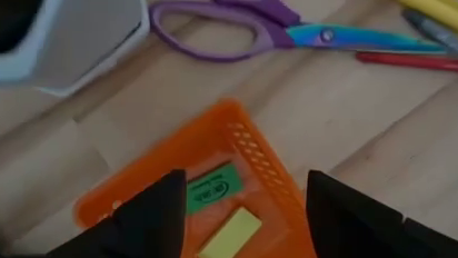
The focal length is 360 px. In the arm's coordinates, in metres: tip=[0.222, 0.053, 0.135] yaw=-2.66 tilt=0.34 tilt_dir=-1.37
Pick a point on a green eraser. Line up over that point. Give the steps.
Green eraser: at (213, 189)
Spot straight below the gripper: (212, 149)
Error right in the picture: about 0.001 m
Error up in the picture: about -0.028 m
Picture right, in the arm's axes = (cos(yaw), sin(yaw)) = (cos(-2.66), sin(-2.66)) = (-0.886, -0.463)
Picture up, in the arm's axes = (-sin(yaw), cos(yaw)) = (0.463, -0.886)
Move = error right * picture right + error up * picture up = 0.001 * (-0.886, -0.463) + (-0.028) * (0.463, -0.886) = (-0.014, 0.024) m
Target = tip + move = (0.222, 0.053) + (-0.014, 0.024) = (0.208, 0.077) m
Length of the move = sqrt((-0.014)^2 + 0.024^2) = 0.028 m
Lined up already (within 0.02 m)? 0.028 >= 0.02, so no
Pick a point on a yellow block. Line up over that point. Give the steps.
Yellow block: at (231, 238)
Spot straight below the gripper: (212, 149)
Error right in the picture: about 0.014 m
Error up in the picture: about -0.064 m
Picture right, in the arm's axes = (cos(yaw), sin(yaw)) = (cos(-2.66), sin(-2.66)) = (-0.886, -0.463)
Picture up, in the arm's axes = (-sin(yaw), cos(yaw)) = (0.463, -0.886)
Move = error right * picture right + error up * picture up = 0.014 * (-0.886, -0.463) + (-0.064) * (0.463, -0.886) = (-0.042, 0.050) m
Target = tip + move = (0.222, 0.053) + (-0.042, 0.050) = (0.180, 0.103) m
Length of the move = sqrt((-0.042)^2 + 0.050^2) = 0.065 m
Lined up already (within 0.02 m)? 0.065 >= 0.02, so no
